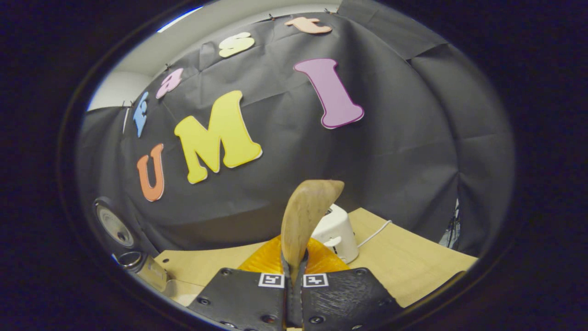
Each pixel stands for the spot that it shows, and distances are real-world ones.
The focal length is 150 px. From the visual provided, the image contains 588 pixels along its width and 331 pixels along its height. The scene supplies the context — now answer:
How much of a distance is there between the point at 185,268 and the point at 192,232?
0.669 ft

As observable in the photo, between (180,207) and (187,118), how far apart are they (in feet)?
1.420

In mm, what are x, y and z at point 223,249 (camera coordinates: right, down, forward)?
(-297, 344, 538)

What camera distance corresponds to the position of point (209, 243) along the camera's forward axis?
0.536 meters

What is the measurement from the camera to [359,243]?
34.9 cm

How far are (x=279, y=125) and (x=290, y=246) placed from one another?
16.67 inches

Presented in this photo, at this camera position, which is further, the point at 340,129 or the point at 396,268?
the point at 340,129

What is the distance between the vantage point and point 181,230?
530 millimetres

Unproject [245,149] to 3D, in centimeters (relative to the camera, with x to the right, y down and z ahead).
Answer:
(-14.9, -10.8, 46.1)

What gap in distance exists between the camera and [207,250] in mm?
548

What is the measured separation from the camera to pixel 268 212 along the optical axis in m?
0.494

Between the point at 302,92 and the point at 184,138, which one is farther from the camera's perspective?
the point at 184,138

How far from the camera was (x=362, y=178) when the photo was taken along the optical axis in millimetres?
476

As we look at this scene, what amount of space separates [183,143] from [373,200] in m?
0.783

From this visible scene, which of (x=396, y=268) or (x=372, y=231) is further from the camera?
(x=372, y=231)

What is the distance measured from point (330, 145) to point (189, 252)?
84.6 centimetres

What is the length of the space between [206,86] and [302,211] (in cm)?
71.1

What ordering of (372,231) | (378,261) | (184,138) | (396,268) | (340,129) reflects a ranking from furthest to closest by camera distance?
1. (184,138)
2. (340,129)
3. (372,231)
4. (378,261)
5. (396,268)

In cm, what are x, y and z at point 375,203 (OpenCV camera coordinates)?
(31.2, 10.3, 49.2)

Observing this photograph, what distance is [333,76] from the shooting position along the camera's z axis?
39.0cm

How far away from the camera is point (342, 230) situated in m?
0.252

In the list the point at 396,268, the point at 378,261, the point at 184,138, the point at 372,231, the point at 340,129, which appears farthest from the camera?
the point at 184,138

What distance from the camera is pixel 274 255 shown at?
9.8cm
